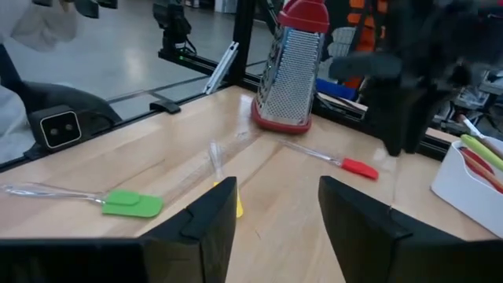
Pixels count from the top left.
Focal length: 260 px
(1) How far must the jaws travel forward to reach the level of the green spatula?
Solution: 14.4 centimeters.
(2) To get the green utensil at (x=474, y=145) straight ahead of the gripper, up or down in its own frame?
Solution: Down.
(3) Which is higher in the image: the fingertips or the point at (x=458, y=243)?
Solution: The fingertips.
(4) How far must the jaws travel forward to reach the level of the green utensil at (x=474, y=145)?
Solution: 26.9 centimeters.
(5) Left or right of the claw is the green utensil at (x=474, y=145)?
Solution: Right.
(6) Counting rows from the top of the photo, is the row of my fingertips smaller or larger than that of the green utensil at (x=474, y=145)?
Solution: Larger.
